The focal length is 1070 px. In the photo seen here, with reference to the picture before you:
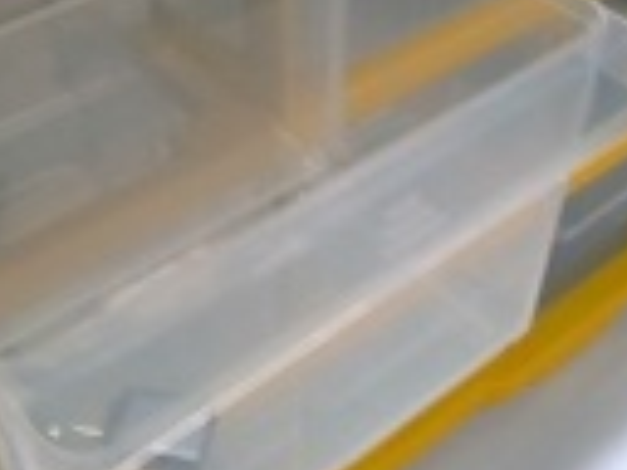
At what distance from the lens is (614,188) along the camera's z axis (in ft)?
1.424

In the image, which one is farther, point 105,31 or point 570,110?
point 105,31

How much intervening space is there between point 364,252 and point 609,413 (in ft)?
1.186

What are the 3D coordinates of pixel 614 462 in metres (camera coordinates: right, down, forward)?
(0.125, 0.094, 0.459)

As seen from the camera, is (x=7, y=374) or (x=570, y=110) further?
(x=570, y=110)

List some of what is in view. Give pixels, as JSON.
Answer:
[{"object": "drawer", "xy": [271, 208]}]

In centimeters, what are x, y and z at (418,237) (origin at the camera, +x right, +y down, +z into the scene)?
(1.5, 0.0, 15.0)

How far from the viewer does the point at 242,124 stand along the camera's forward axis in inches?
9.14

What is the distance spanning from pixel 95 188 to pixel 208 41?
0.037m

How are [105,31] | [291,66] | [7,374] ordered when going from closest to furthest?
[7,374] → [105,31] → [291,66]

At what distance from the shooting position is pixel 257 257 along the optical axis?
0.133 meters

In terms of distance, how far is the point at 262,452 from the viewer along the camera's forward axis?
18.9 cm

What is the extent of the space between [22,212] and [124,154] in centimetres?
2.4

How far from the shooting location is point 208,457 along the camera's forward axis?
7.04 inches

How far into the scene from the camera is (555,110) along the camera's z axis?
16.2 centimetres

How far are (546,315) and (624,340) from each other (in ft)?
0.160

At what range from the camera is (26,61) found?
182 millimetres

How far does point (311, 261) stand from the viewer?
138 millimetres
